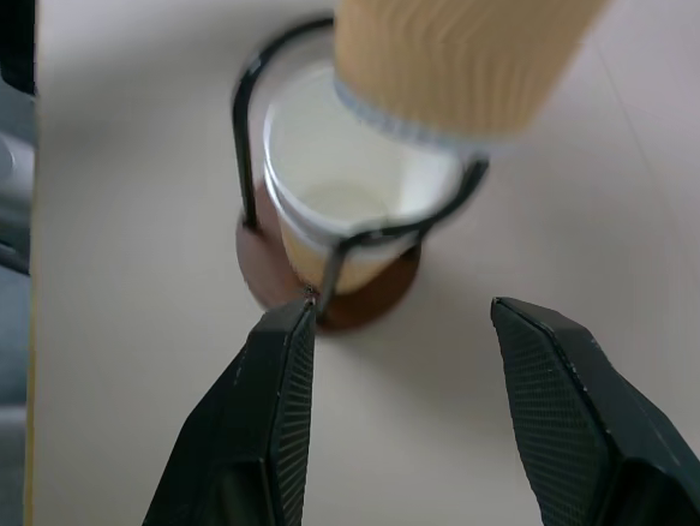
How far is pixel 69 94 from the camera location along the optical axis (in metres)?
0.280

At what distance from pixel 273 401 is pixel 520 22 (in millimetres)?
84

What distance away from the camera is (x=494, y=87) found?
0.103 meters

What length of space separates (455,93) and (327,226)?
66 millimetres

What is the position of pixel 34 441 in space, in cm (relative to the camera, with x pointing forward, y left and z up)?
(22.7, 15.1, -8.5)

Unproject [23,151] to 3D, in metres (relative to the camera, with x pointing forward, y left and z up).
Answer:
(0.398, 0.276, 0.094)

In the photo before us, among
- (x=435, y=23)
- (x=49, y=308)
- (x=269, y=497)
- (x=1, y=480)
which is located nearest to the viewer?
(x=269, y=497)

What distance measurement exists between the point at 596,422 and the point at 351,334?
0.201 meters

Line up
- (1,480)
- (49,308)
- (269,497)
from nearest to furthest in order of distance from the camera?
(269,497), (49,308), (1,480)

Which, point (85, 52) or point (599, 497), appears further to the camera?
point (85, 52)

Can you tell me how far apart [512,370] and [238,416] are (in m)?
0.055

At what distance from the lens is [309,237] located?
0.557 ft

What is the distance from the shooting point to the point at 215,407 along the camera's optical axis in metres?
0.067

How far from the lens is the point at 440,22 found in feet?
0.308

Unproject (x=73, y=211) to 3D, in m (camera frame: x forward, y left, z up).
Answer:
(0.259, 0.151, 0.028)

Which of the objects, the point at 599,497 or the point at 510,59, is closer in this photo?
the point at 599,497

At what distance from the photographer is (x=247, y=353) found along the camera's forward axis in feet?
0.244

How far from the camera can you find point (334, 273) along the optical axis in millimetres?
181

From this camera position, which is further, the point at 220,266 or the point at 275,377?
the point at 220,266

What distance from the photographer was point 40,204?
257 mm

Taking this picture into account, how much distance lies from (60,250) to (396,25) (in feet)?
0.750

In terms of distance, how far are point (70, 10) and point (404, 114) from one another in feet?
0.957

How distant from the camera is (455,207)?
0.150 metres
